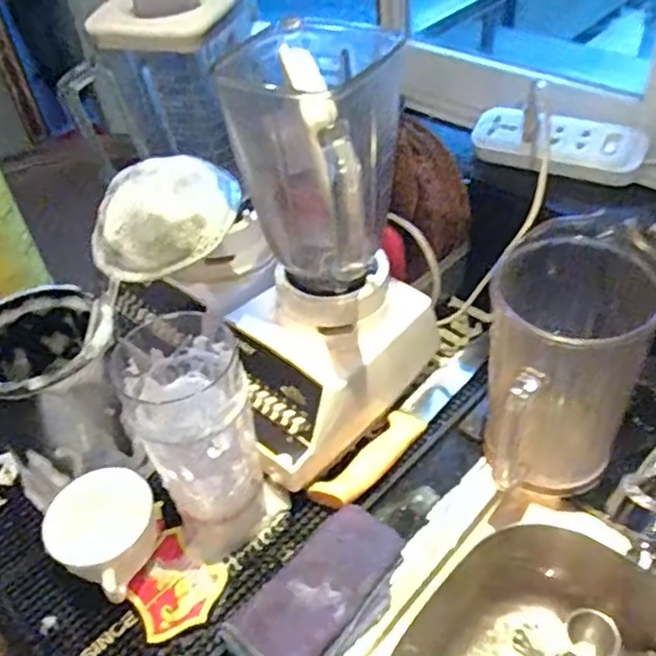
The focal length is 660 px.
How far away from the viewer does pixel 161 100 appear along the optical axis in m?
0.559

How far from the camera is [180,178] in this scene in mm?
522

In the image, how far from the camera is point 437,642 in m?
0.596

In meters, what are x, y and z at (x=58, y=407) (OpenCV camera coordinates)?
(-0.226, 0.066, 0.550)

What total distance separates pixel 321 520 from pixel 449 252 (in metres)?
0.330

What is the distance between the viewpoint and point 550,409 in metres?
0.559

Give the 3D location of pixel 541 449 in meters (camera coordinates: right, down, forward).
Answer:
(0.188, 0.107, 0.578)

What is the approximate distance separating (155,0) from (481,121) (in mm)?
367

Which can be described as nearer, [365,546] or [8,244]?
[365,546]

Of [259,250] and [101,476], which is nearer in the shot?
[101,476]

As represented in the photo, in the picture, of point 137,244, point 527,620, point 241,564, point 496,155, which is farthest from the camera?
point 496,155

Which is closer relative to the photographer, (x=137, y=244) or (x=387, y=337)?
(x=137, y=244)

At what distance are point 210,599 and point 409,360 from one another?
282 mm

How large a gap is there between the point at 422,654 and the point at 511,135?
0.530m

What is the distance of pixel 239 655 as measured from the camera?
0.503 metres

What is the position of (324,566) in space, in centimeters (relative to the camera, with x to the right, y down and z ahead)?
(-0.3, 20.0, 54.9)

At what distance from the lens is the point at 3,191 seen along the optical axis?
751 mm

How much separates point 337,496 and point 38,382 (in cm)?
27.0

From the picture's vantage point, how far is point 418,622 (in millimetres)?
553

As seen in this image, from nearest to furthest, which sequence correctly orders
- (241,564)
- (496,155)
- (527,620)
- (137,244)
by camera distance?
1. (137,244)
2. (241,564)
3. (527,620)
4. (496,155)

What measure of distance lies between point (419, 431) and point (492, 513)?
10.3cm

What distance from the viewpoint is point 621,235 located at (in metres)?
0.508

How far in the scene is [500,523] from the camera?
59.3 cm
